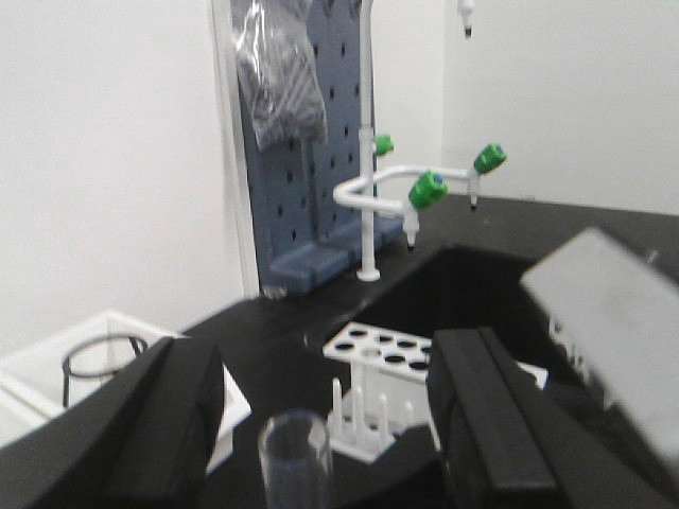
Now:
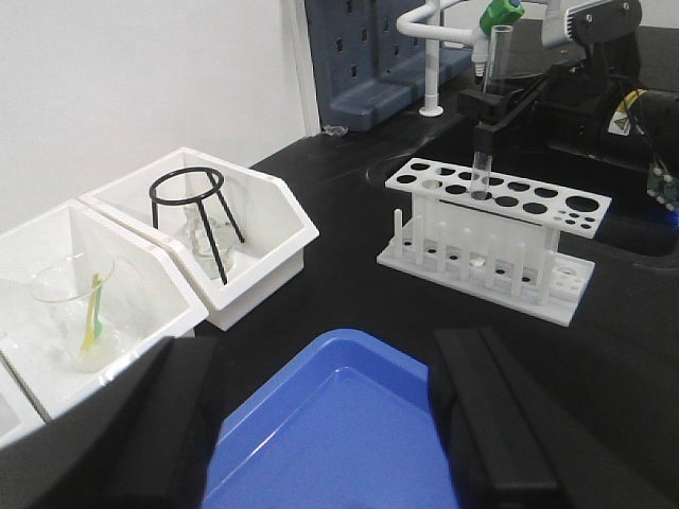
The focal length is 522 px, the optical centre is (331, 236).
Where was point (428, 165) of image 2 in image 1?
[366, 333]
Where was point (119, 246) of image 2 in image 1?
[16, 429]
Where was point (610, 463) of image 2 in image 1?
on the gripper
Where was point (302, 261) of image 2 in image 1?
[232, 445]
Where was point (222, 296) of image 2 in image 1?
hidden
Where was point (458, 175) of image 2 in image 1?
[397, 344]
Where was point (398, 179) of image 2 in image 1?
[336, 348]
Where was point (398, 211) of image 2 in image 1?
[337, 383]
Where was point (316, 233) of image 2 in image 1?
[248, 410]
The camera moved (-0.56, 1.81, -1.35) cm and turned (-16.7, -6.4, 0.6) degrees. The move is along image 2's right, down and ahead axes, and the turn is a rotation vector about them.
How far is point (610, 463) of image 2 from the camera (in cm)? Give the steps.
In image 1: it moves with the camera, so can't triangulate
Depth ≈ 7.7 cm
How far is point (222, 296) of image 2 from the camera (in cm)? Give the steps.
In image 1: hidden, so can't triangulate
Depth ≈ 52.3 cm
